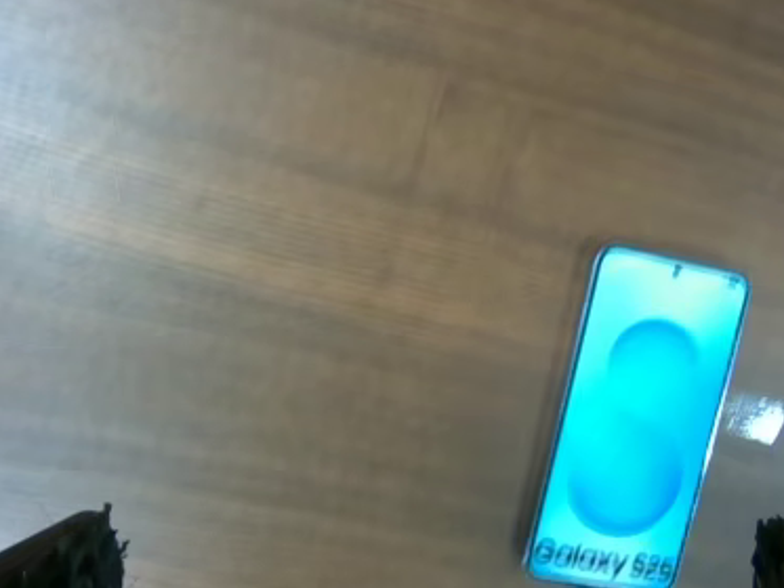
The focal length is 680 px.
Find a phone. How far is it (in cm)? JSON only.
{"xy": [667, 303], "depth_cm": 28.6}
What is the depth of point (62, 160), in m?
0.253
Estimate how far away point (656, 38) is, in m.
0.283
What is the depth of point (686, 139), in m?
0.289
